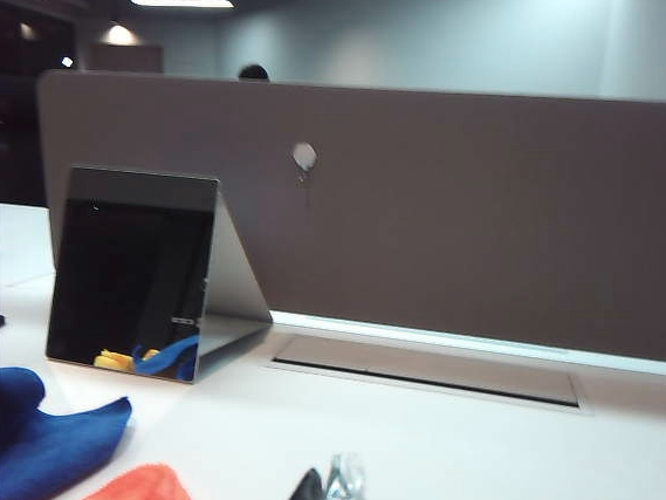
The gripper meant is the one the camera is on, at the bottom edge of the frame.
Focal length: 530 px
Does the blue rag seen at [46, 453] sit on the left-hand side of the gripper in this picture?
yes
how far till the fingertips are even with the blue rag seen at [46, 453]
0.216 m
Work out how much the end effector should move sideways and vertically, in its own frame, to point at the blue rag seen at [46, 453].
left by 0.256 m, then down by 0.261 m
